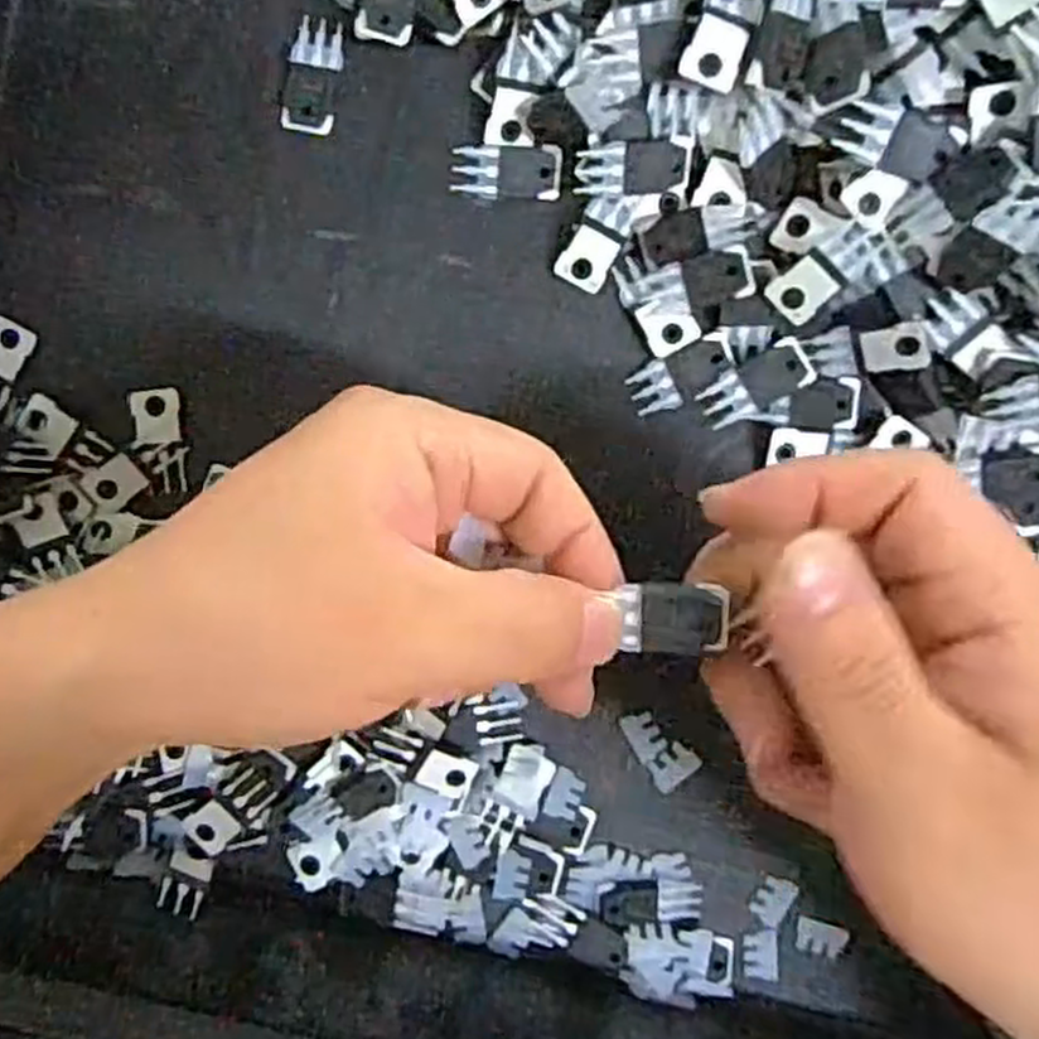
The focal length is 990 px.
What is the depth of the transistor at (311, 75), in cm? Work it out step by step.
Endpoints: (323, 16), (302, 134)
Real size ≈ 3.8 cm
Size in the image = √((323 − 302)² + (134 − 16)²) = 120 px
Depth = focal length × real size ÷ size in the image = 990 × 3.8 ÷ 120 = 31.4 cm
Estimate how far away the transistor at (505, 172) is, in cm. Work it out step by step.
Endpoints: (450, 170), (561, 173)
Real size ≈ 3.4 cm
Size in the image = √((561 − 450)² + (173 − 170)²) = 111 px
Depth = focal length × real size ÷ size in the image = 990 × 3.4 ÷ 111 = 30.3 cm
